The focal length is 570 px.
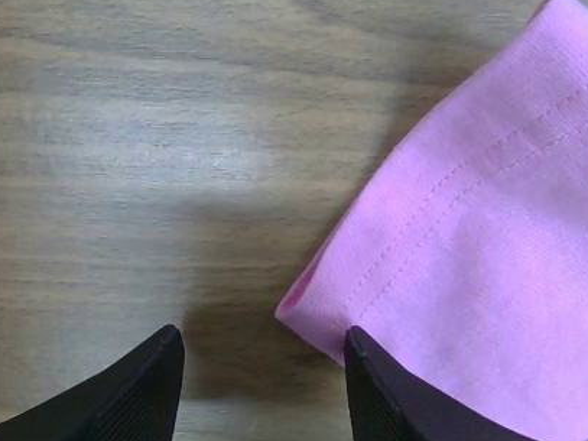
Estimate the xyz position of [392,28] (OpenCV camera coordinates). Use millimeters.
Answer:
(24, -46, 141)

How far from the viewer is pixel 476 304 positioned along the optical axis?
0.146 meters

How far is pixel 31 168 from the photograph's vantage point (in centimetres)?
14.8

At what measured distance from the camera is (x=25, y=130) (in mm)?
146

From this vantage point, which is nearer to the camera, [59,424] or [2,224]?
[59,424]

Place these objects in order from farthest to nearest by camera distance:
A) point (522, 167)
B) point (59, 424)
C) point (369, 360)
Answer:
point (522, 167), point (369, 360), point (59, 424)

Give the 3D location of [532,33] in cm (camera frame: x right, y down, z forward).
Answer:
(5.3, -4.1, 12.9)

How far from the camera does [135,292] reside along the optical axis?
6.00 inches

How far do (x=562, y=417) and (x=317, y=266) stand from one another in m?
0.079

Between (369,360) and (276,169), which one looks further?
(276,169)

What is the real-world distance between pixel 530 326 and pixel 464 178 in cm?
4.3

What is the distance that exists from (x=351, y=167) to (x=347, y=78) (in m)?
0.022

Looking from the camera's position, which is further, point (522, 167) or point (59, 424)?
point (522, 167)

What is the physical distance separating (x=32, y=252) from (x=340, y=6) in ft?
0.335

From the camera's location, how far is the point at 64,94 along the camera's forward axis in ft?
0.475

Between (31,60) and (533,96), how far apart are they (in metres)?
0.122

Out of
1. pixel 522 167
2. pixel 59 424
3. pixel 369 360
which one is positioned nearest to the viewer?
pixel 59 424

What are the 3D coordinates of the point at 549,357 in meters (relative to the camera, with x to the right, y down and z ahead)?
(0.068, 0.036, 0.147)

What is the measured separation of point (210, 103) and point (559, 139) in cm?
8.5

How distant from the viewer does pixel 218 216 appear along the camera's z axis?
0.488 ft

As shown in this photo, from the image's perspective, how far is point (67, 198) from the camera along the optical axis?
14.9 cm

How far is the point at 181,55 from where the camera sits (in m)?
0.143

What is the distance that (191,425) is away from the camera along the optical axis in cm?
15.8
